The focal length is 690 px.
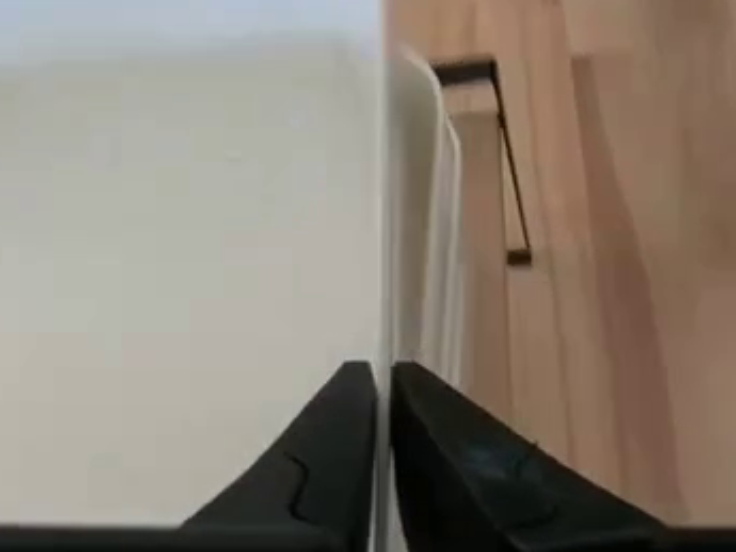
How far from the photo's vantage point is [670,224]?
381 mm

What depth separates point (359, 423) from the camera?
8.1cm

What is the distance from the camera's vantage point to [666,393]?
34.9cm

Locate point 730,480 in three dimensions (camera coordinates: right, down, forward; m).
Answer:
(0.168, 0.095, 0.328)

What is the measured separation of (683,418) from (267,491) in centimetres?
32.7

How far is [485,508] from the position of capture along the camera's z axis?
0.07m

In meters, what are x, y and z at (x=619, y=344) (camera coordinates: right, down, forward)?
(0.130, 0.035, 0.364)

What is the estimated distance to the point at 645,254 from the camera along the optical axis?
37.8 centimetres

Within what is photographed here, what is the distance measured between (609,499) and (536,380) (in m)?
0.31

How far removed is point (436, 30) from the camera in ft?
1.55

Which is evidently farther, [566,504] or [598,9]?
[598,9]

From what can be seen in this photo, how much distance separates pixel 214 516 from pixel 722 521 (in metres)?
0.33

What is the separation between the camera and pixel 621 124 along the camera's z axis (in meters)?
0.41

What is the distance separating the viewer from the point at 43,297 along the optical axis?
202mm

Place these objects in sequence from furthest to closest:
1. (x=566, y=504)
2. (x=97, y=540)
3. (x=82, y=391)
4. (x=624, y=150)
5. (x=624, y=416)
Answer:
(x=624, y=150) → (x=624, y=416) → (x=82, y=391) → (x=566, y=504) → (x=97, y=540)

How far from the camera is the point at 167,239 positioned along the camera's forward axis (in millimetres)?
196

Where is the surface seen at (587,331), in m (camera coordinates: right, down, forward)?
(0.115, 0.029, 0.371)

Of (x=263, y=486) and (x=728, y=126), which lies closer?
(x=263, y=486)

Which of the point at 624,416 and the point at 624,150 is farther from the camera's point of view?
the point at 624,150

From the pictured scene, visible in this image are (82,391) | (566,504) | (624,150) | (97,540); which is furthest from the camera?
(624,150)

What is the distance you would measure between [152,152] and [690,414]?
0.925ft

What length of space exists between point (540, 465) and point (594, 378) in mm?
307

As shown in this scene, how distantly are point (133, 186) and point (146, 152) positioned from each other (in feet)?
0.04
